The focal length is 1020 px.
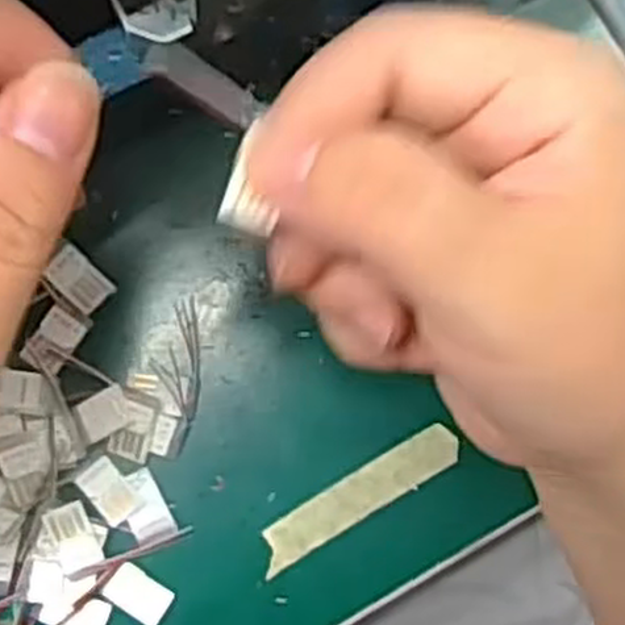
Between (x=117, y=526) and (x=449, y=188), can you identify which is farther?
(x=117, y=526)

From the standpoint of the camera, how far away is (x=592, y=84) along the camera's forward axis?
0.21m

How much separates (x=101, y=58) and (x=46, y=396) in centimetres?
8.8

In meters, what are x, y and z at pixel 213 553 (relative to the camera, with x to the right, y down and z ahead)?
(-0.028, 0.067, 0.278)

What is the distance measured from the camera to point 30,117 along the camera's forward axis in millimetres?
190

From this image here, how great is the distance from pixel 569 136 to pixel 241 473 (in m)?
0.13

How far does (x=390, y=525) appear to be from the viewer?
0.936 feet

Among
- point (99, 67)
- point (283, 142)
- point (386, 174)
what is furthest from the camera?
point (99, 67)

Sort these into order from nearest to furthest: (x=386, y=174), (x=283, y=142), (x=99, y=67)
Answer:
(x=386, y=174) < (x=283, y=142) < (x=99, y=67)

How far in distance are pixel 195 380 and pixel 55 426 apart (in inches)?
1.60

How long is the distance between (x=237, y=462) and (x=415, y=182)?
12.3cm

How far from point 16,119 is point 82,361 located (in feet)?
0.35

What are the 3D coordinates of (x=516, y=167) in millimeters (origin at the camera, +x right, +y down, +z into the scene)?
(40, -28, 210)

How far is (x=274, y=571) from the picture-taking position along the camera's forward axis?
11.00 inches

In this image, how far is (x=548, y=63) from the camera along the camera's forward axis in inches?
8.22

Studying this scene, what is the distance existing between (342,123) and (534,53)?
0.04m

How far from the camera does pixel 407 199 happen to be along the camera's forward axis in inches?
7.36

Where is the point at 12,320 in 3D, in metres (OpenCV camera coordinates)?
(-0.057, 0.001, 0.191)

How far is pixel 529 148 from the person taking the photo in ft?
0.69

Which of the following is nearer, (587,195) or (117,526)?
(587,195)

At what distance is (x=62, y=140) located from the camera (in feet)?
0.63

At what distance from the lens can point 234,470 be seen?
0.931 ft

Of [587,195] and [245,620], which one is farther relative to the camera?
[245,620]
